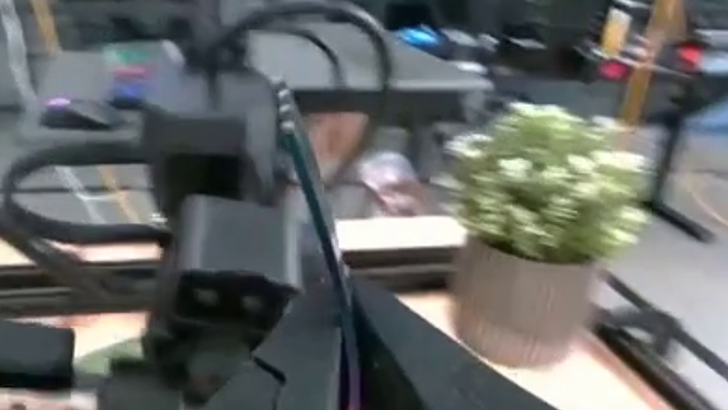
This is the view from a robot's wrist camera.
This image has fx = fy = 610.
Which is farther from the spot the photo was taken from, point (717, 73) or point (177, 368)?
=> Point (717, 73) is further away.
the depth at point (602, 217)? Report lengths in centimetres. No need to be exact.
=> Close to 53 cm.
Can you tell if point (511, 84) is more than 150 cm away from the camera? (yes/no)
=> yes
